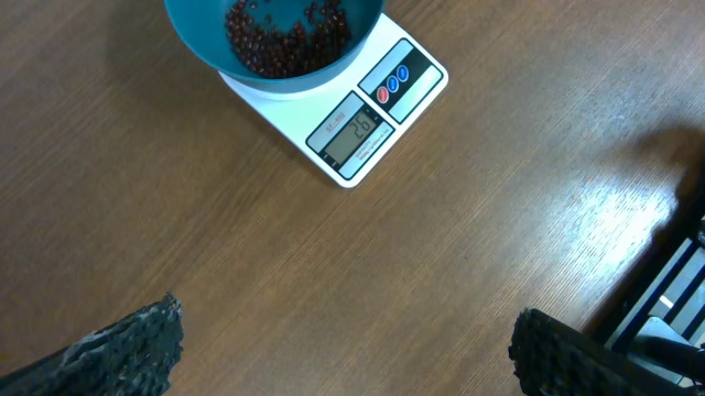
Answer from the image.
Prompt: I need to center on the blue bowl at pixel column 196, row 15. Shift left or right?
Response: left

Prompt: Give the depth of the blue bowl relative to the camera. Answer in inches. Just the number.
Response: 11.4

Prompt: How far is the white scale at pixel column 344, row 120 from the end effector fingertips, in inches? Just the number.
Response: 10.3

